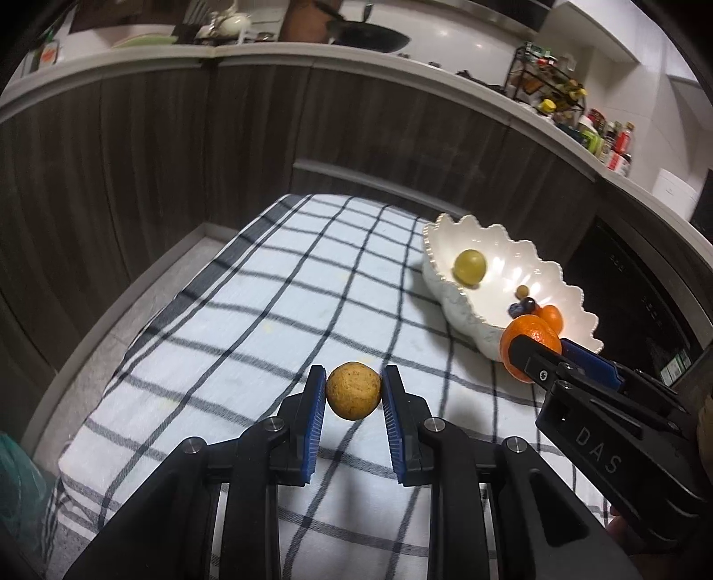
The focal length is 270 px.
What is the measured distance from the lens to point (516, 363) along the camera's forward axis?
0.13 metres

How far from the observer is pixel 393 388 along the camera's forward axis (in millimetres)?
97

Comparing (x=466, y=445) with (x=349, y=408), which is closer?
(x=466, y=445)

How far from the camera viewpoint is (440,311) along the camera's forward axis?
316mm

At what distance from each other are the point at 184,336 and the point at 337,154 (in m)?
0.73

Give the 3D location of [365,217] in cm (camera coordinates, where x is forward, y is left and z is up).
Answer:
(43.4, -1.9, 14.3)

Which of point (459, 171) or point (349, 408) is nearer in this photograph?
point (349, 408)

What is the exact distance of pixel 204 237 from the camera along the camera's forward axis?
104.1 cm

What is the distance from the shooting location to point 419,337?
276 millimetres

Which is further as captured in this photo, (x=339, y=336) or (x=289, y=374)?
(x=339, y=336)

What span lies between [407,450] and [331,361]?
16.7 centimetres

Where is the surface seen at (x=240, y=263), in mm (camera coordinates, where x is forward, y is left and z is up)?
(284, 125, 46)

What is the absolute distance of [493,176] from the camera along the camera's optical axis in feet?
2.21

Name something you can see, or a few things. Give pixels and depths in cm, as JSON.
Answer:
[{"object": "small tan fruit", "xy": [354, 390], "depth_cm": 10.7}]

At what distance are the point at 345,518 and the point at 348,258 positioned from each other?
0.929ft

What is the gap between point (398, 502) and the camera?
152 mm

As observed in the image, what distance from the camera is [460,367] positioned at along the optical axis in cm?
25.9

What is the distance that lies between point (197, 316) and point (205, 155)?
890 millimetres
